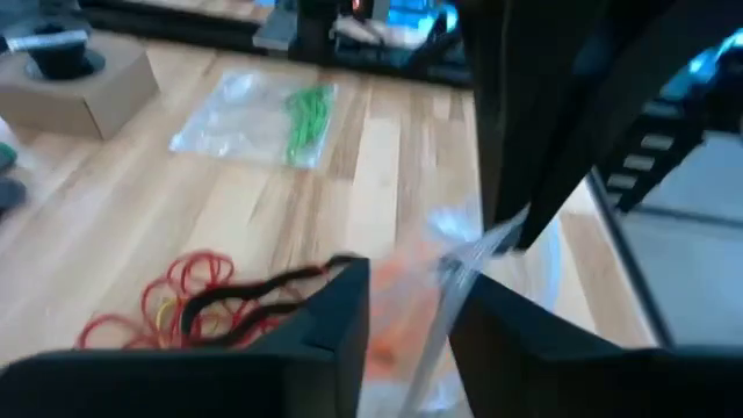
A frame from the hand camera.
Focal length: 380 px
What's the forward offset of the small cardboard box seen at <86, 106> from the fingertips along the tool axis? 0.268 m
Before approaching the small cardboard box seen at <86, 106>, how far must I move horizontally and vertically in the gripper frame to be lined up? Left by 0.283 m, up by 0.030 m
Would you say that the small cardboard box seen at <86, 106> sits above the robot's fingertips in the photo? Yes
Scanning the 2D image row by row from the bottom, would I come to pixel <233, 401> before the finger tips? Yes
